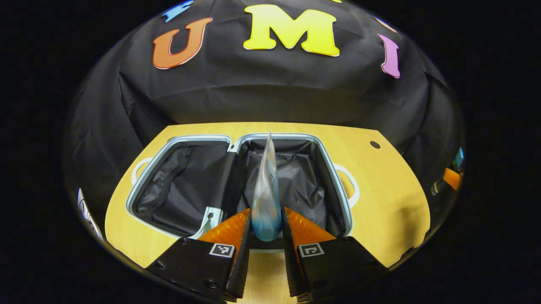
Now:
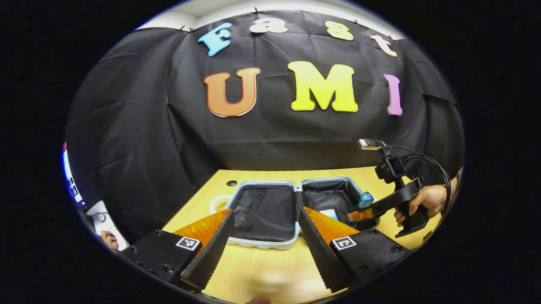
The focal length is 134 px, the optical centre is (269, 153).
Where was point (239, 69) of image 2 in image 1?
[190, 23]
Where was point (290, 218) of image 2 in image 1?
[207, 195]
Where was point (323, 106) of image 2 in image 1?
[289, 45]
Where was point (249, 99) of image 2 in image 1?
[194, 46]
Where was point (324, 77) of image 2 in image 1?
[293, 18]
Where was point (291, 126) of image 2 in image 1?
[242, 67]
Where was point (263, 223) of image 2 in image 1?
[177, 198]
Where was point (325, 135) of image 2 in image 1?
[289, 79]
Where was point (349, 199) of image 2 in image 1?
[313, 171]
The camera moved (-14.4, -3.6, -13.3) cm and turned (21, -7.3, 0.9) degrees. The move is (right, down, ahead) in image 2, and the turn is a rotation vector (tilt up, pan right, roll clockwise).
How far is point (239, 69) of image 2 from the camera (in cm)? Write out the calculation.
Same point in image 1: (190, 23)
Lens distortion: too large to triangulate
Depth: about 53.7 cm
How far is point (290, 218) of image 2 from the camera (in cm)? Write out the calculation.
Same point in image 1: (207, 195)
Lens distortion: too large to triangulate
Depth: about 32.6 cm
